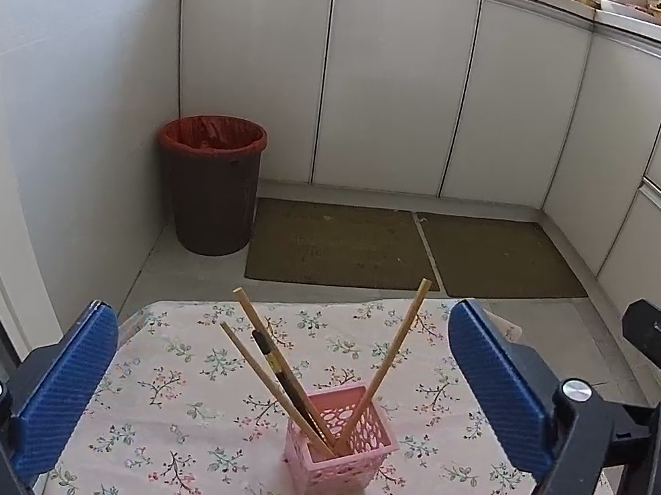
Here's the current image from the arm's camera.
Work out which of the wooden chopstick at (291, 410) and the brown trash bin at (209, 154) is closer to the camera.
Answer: the wooden chopstick
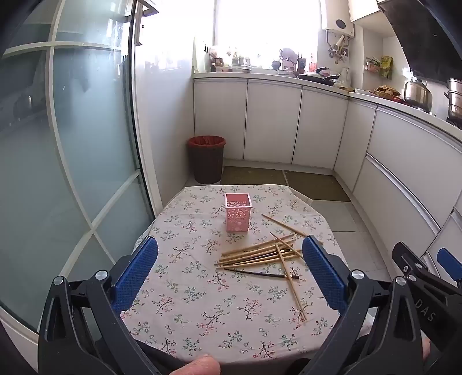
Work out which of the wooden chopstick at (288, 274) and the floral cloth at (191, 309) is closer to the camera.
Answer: the floral cloth
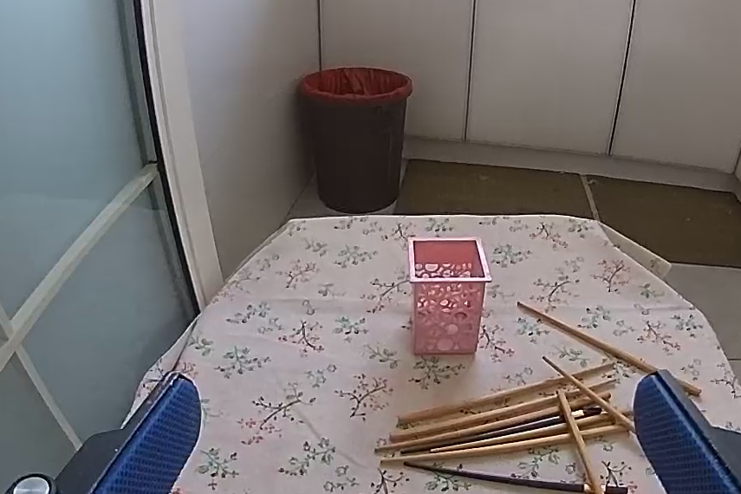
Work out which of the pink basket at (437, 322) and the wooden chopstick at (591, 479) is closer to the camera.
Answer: the wooden chopstick
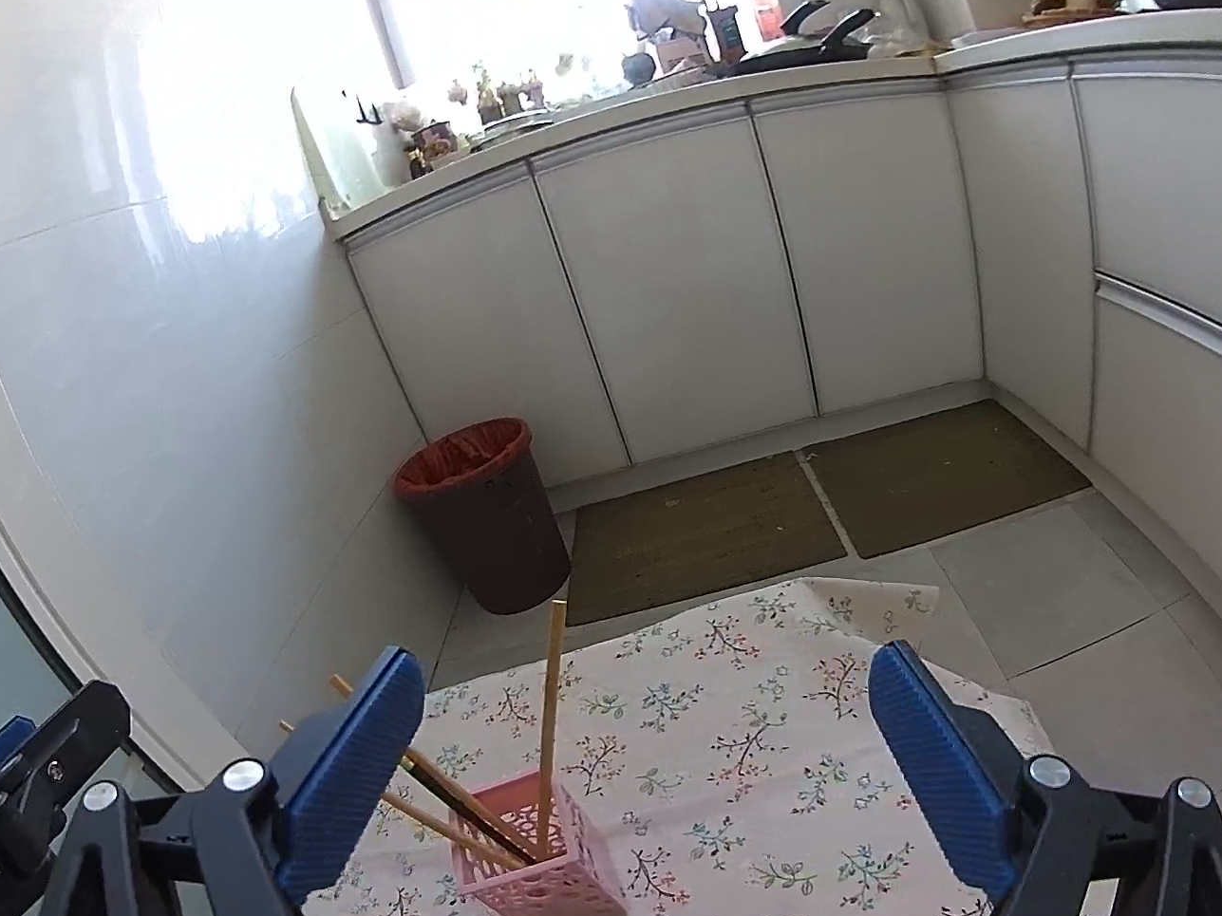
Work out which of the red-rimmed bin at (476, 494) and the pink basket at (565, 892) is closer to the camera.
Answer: the pink basket
